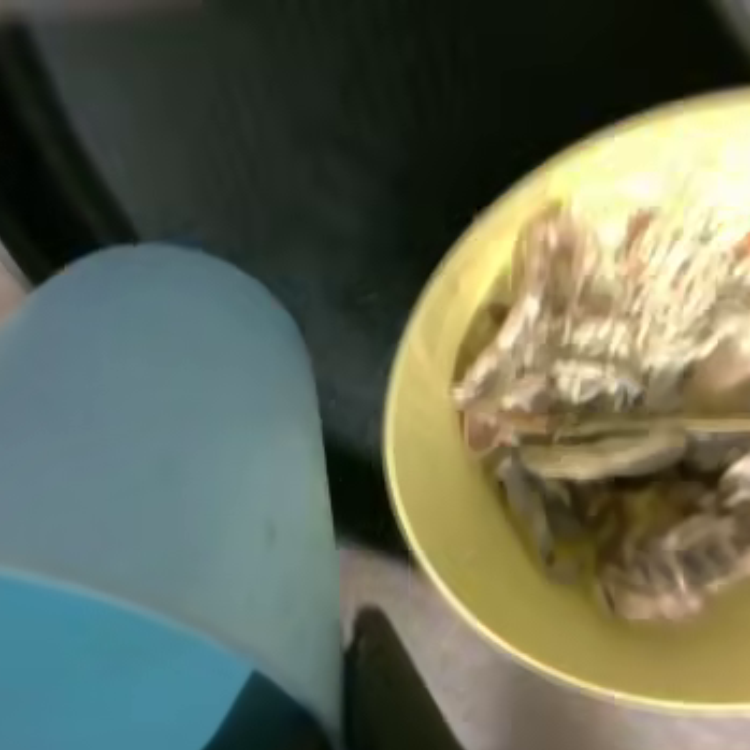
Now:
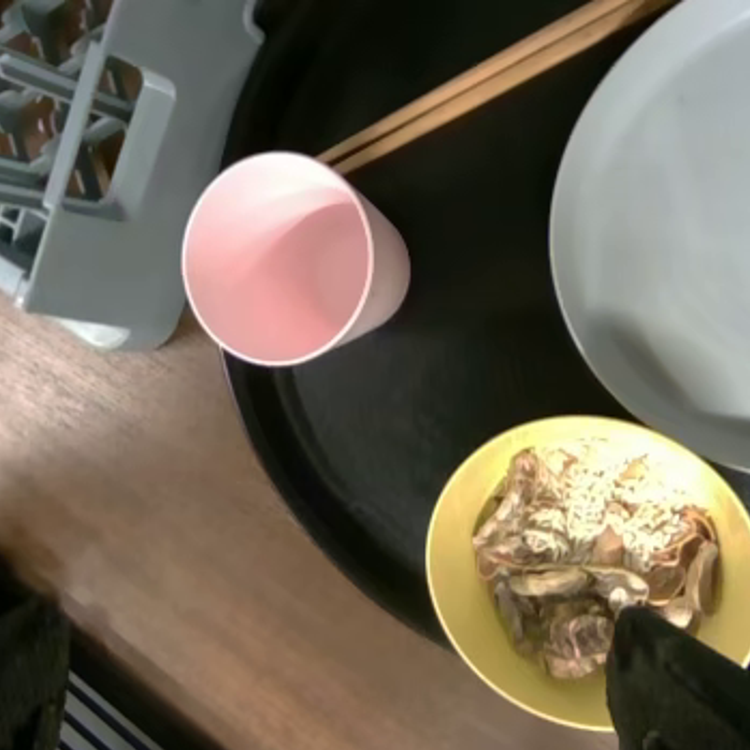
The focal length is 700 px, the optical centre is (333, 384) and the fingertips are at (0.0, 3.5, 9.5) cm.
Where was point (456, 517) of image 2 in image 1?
[431, 357]
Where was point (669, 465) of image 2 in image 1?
out of view
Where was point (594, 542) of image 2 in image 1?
[689, 372]
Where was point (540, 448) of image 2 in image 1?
[581, 199]
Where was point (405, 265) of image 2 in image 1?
out of view
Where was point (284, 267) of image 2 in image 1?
out of view
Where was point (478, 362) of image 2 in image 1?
[437, 30]
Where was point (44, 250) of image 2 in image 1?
out of view
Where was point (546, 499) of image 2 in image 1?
[596, 300]
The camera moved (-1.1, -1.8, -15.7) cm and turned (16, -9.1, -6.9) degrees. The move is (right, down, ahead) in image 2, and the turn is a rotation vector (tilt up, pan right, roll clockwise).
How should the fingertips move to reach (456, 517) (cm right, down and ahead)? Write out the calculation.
Match in image 1: (431, 357)
Lens distortion: small
With the camera's turn undone = (431, 357) rotated by (-16, 9.1, 6.9) degrees = (544, 579)
Disparity in x = 544 - 456 = 88 px
Pixels from centre = 544 - 333 = 211 px
Depth = (focal length * move right - pixels from centre * move ahead) / disparity = (700 * (-1.1) - 211 * (-15.7)) / 88 = (-770 - (-3312.7)) / 88 = 2542.7 / 88 = 28.9 cm
Right of the camera = (x - centre x) * depth / focal length = (456 - 333) * 28.9 / 700 = 5.1 cm
Down from the camera = (y - centre y) * depth / focal length = (517 - 384) * 28.9 / 700 = 5.5 cm
Offset = (right, down, depth) - fingertips = (5.1, 5.5, 28.9) - (0.0, 3.5, 9.5) = (5.1, 2.0, 19.4) cm
Between the fingers? no
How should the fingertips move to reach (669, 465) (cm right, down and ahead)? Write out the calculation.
Match in image 1: out of view, so can't triangulate
Depth by eye ≈ 27.0 cm
Right of the camera = (x - centre x) * depth / focal length = (669 - 333) * 27.0 / 700 = 13.0 cm
Down from the camera = (y - centre y) * depth / focal length = (465 - 384) * 27.0 / 700 = 3.1 cm
Offset = (right, down, depth) - fingertips = (13.0, 3.1, 27.0) - (0.0, 3.5, 9.5) = (13.0, -0.4, 17.5) cm
Between the fingers? no
